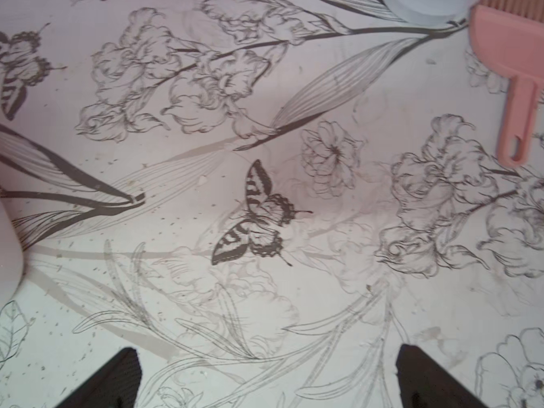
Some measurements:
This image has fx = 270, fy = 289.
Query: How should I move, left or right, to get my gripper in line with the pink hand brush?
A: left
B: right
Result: B
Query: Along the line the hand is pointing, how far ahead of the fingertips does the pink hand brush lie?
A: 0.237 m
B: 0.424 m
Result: A
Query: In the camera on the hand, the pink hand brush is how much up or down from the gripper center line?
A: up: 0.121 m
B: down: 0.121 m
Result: A
